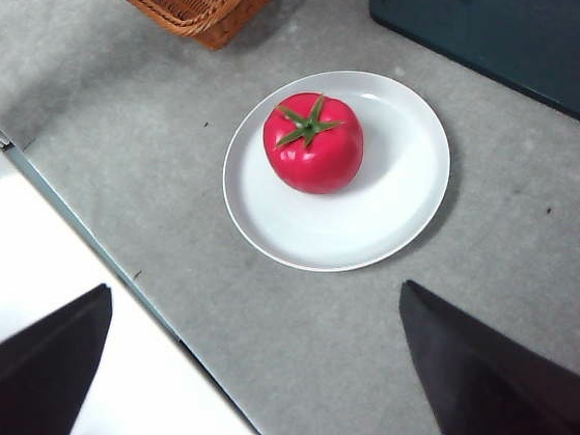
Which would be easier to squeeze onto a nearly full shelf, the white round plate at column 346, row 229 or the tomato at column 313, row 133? The tomato
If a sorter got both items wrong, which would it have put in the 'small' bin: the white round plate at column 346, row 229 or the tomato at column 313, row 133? The white round plate
